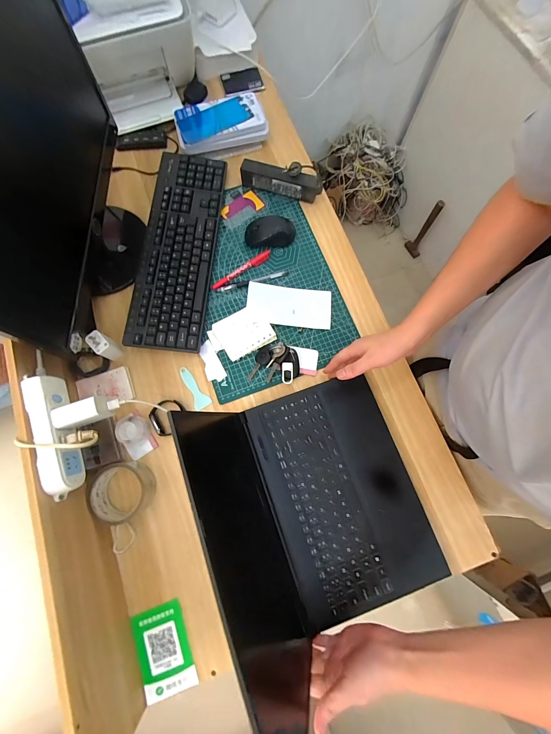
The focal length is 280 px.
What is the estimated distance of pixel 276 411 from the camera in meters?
0.51

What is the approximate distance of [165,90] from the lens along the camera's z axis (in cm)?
67.4

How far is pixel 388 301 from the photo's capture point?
1.34 metres

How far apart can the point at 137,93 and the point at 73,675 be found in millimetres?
1055

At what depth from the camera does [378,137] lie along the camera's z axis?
4.088 ft

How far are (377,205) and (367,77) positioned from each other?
460 mm

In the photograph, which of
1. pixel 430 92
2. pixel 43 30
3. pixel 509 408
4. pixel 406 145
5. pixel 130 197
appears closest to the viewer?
pixel 509 408

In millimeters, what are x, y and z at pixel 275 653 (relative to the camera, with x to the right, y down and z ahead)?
(0, 424, 421)

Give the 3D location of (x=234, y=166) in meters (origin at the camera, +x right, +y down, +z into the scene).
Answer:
(-0.094, -0.458, 0.648)

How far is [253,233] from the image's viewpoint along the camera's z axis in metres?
0.58

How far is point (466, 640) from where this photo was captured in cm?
32.2

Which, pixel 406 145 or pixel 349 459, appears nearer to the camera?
pixel 349 459

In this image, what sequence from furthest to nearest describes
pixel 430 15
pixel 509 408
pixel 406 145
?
pixel 406 145 → pixel 430 15 → pixel 509 408

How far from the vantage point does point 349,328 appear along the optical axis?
1.828ft

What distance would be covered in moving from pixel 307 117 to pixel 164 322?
1.18 metres

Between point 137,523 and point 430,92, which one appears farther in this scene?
point 430,92

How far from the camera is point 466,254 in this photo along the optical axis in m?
0.36

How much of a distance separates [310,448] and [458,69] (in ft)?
4.70

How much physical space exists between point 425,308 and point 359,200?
3.929 ft

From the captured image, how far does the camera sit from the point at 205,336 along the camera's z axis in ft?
1.82

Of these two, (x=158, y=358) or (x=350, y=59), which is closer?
(x=158, y=358)

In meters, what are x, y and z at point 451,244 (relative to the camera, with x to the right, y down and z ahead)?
(0.857, -0.597, 1.378)

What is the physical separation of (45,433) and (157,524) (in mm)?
229
